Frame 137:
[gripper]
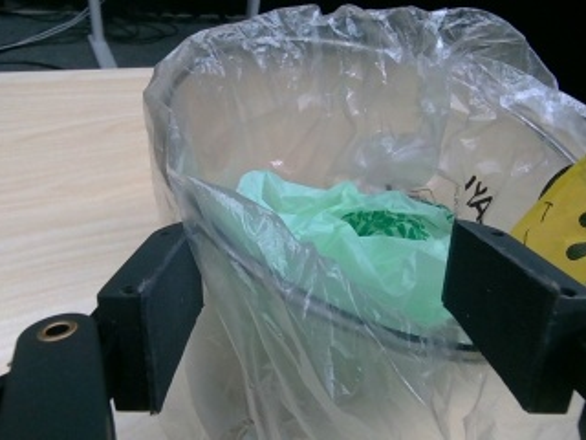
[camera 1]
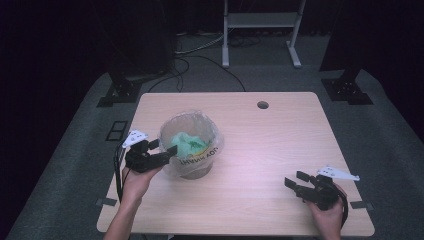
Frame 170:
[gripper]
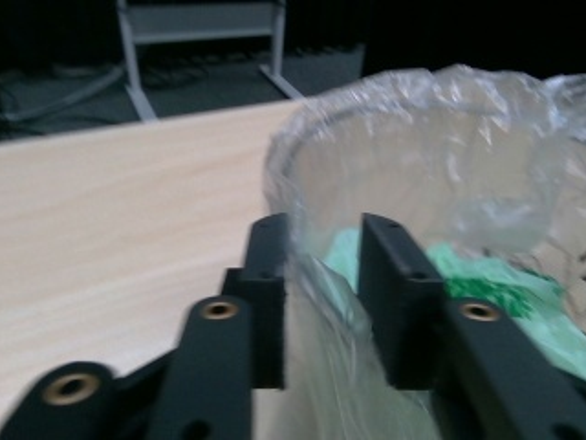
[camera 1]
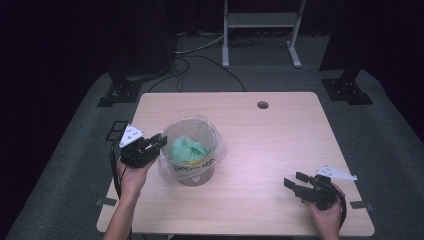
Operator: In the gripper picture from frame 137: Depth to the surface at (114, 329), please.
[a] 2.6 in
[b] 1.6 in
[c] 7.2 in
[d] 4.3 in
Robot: a
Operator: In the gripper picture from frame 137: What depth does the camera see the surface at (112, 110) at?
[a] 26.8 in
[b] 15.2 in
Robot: b
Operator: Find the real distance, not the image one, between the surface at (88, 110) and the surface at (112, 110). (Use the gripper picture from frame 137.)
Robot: 0.8 in.
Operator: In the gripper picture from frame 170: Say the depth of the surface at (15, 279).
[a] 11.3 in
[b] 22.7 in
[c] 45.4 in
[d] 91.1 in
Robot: a
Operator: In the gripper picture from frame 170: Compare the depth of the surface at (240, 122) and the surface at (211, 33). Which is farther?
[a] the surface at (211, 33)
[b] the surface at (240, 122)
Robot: a
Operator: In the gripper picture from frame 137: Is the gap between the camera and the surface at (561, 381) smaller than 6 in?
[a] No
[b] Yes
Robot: b
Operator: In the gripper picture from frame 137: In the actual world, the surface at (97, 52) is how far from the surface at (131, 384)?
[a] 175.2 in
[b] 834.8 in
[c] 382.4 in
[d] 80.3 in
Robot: d
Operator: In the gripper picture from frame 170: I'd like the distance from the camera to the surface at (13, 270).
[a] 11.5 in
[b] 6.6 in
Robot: a
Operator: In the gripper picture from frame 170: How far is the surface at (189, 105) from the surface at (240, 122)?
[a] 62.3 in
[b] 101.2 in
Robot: a
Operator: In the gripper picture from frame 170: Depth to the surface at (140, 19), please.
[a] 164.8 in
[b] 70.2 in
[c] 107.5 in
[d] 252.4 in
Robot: b
